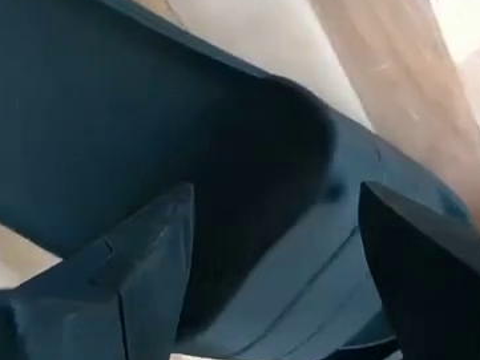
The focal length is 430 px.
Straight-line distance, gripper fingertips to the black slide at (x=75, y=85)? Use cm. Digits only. 9.2
